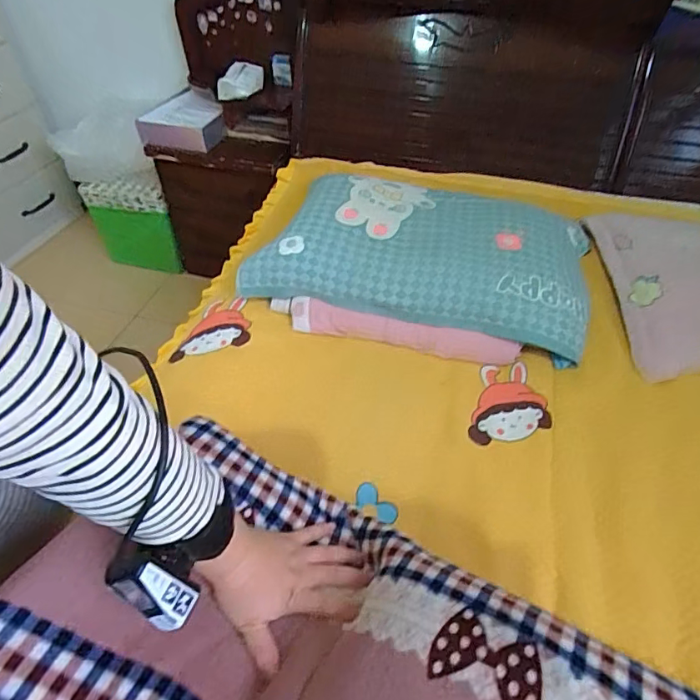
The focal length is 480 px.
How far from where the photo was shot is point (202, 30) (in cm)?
137.3

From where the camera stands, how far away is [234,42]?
4.467 ft

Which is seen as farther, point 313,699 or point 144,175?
point 144,175

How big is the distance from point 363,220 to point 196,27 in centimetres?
90.8

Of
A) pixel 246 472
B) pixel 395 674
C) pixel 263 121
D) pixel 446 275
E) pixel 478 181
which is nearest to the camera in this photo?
pixel 395 674

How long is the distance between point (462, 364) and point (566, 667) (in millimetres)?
593

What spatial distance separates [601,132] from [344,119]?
0.732 m

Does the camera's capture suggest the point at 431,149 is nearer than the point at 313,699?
No

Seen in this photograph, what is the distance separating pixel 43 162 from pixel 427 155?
1.240m

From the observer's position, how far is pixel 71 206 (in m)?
1.647

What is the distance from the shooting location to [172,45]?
4.947 feet

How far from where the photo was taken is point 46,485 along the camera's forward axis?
30.4cm

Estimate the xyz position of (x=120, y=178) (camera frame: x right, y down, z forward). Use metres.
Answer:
(-0.715, -0.539, 1.520)

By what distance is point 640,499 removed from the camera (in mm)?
693

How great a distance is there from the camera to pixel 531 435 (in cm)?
78.7

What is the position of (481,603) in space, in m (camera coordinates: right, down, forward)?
(0.111, 0.211, 0.398)

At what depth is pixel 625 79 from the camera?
1.175 metres

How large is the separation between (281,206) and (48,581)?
0.981m

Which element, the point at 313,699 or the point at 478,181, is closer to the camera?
the point at 313,699

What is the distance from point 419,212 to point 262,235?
39.7cm

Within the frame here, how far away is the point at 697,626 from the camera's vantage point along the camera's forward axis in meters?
0.582

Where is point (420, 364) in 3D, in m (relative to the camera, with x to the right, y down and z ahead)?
(0.136, 0.026, 0.895)

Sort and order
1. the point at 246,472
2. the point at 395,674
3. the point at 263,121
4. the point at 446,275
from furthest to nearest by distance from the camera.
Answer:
the point at 263,121, the point at 446,275, the point at 246,472, the point at 395,674
